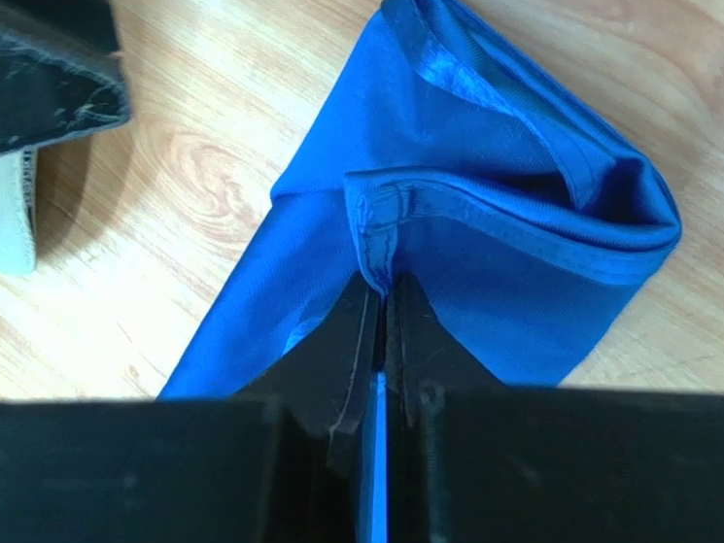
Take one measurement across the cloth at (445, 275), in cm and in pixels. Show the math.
Actual span ≈ 9.1 cm
Opposite edges: (279, 179), (585, 356)
Apparent span = √((585 - 279)² + (356 - 179)²) = 354 px
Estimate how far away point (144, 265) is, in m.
0.22
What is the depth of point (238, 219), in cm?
19.6
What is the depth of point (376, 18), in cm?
14.6
